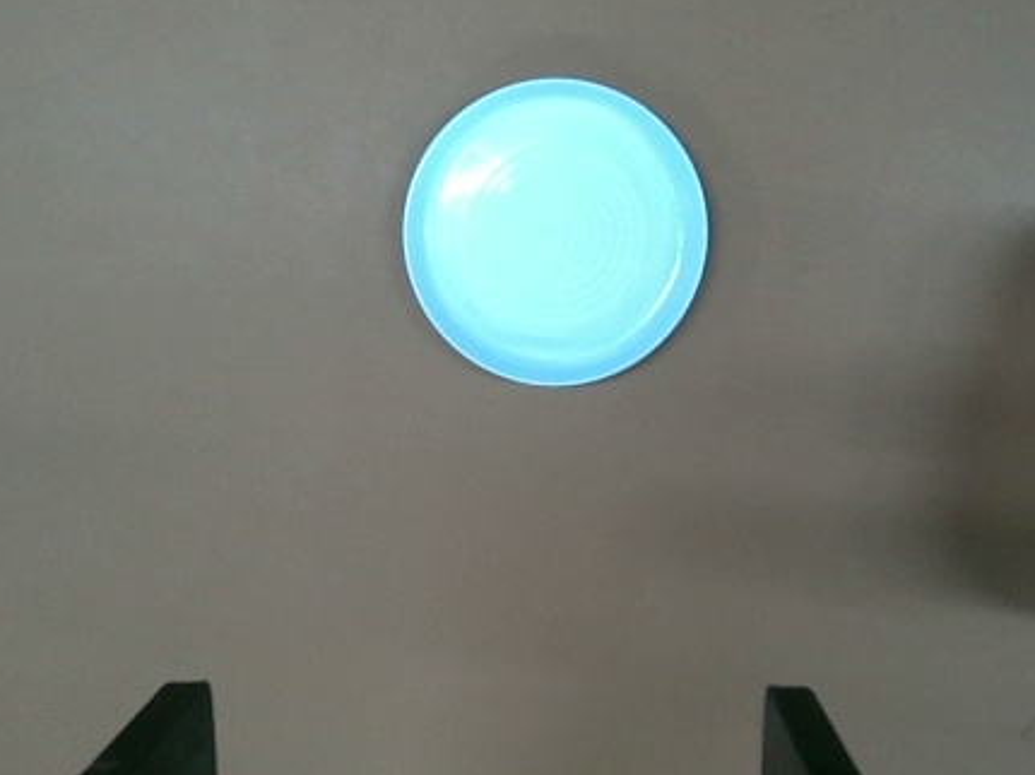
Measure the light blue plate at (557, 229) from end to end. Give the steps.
Physical span ≈ 18.4 cm
Edge pixels: (556, 80), (556, 383)
Span in the image = 383 − 80 = 303 px
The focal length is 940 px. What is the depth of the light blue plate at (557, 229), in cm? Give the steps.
Depth = focal length × physical span / span in the image = 940 × 18.4 / 303 = 57.1 cm
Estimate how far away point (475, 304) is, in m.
0.59
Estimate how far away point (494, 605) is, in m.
0.62
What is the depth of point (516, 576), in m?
0.62
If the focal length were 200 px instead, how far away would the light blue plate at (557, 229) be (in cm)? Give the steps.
Depth = focal length × physical span / span in the image = 200 × 18.4 / 303 = 12.1 cm
